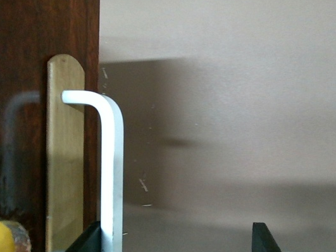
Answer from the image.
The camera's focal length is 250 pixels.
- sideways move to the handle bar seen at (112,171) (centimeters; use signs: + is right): -3
